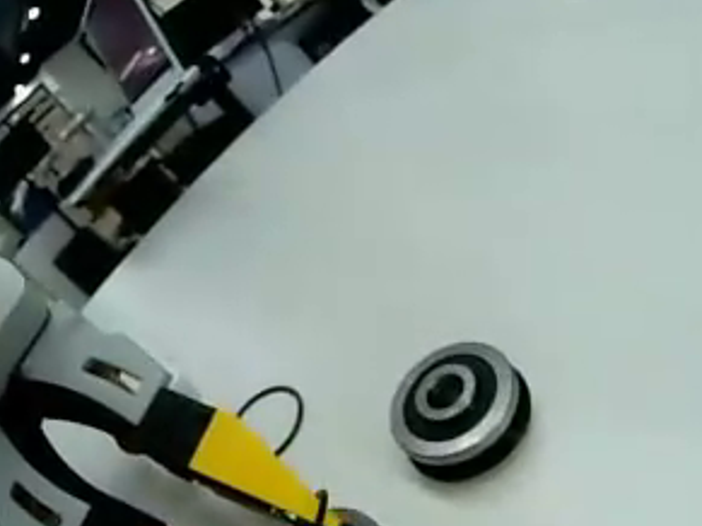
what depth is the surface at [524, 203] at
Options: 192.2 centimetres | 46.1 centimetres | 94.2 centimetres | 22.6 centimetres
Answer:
22.6 centimetres
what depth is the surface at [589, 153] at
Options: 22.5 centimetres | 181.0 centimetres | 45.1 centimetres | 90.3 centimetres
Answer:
22.5 centimetres
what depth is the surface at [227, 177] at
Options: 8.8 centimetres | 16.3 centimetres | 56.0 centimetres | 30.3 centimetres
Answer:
56.0 centimetres
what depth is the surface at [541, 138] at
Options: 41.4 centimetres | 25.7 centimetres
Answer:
25.7 centimetres
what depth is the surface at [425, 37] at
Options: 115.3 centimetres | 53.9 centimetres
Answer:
53.9 centimetres
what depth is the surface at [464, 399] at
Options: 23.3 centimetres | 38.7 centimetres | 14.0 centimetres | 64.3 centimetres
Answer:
14.0 centimetres
